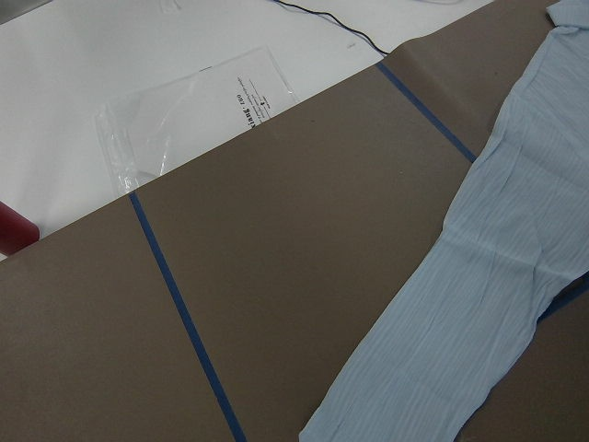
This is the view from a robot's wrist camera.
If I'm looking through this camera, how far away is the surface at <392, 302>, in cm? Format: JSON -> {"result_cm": 47.4}
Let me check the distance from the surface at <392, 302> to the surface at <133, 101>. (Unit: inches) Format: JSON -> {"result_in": 24.0}
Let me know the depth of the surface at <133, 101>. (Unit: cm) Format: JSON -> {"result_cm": 79.9}
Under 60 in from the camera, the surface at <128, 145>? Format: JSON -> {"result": true}
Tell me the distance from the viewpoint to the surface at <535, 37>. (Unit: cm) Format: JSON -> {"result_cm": 61.7}
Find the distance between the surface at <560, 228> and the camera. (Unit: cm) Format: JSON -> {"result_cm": 48.7}
